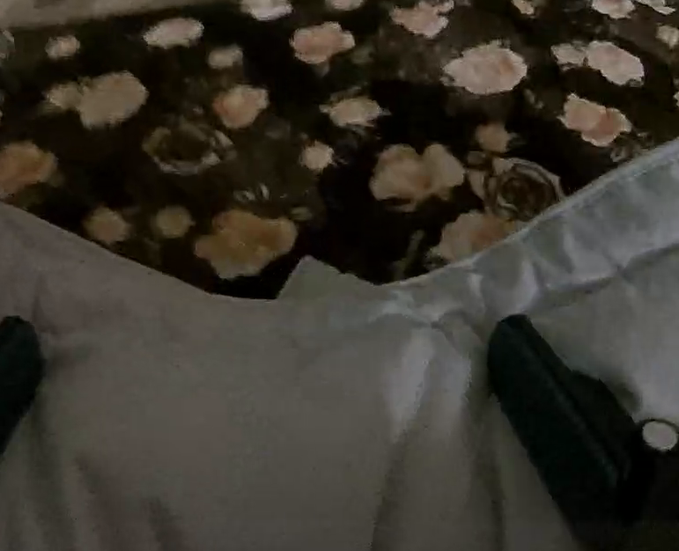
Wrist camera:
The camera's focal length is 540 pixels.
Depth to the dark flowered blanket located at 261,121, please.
10.1 in
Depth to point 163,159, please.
9.6 in
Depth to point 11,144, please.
9.7 in
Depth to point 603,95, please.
10.7 in
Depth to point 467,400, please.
4.7 in
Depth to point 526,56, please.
11.2 in
